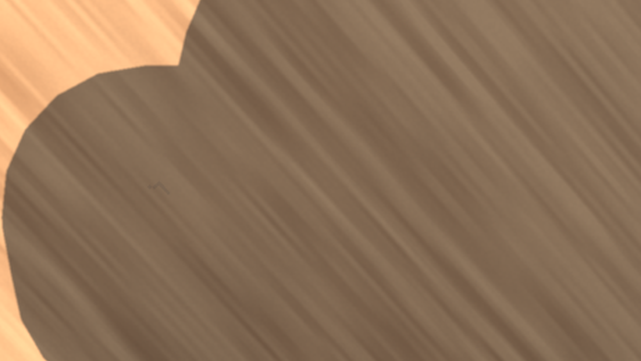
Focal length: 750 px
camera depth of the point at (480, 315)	14 centimetres
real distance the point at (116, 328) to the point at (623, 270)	9 centimetres
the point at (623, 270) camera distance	13 centimetres
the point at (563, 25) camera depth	13 centimetres
